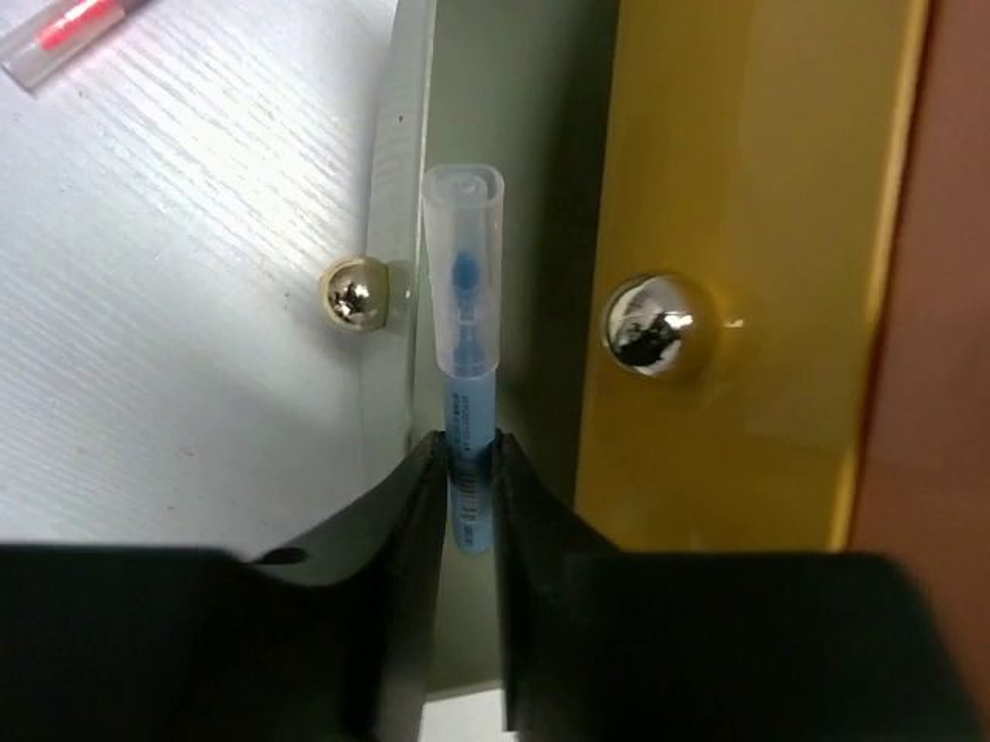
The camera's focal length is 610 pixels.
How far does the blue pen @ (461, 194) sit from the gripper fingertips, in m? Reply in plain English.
The Euclidean distance from the gripper fingertips to the blue pen @ (461, 194) is 0.070 metres.
